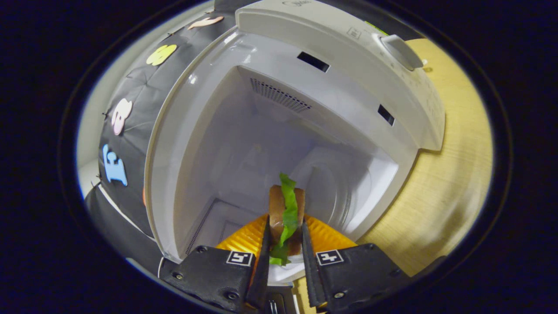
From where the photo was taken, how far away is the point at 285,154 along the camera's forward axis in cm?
35.3

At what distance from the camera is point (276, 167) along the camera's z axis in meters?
0.36

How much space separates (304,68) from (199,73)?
6.7 cm

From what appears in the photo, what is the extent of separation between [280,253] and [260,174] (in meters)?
0.28

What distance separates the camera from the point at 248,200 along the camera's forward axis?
0.37m

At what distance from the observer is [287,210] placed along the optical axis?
112 millimetres

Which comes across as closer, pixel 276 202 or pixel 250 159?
pixel 276 202

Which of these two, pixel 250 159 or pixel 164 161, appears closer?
pixel 164 161

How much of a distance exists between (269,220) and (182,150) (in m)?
0.10

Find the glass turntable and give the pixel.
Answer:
[335,183]

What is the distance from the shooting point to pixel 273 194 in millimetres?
125

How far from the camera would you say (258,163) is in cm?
35.3

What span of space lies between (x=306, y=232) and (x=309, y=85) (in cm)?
12.4

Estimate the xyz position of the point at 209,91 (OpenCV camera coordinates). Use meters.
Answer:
(-0.043, -0.047, 0.066)

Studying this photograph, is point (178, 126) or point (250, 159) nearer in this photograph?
point (178, 126)

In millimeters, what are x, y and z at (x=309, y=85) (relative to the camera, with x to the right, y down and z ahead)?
(18, -55, 77)

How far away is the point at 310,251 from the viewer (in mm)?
72

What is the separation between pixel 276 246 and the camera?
9.9 centimetres
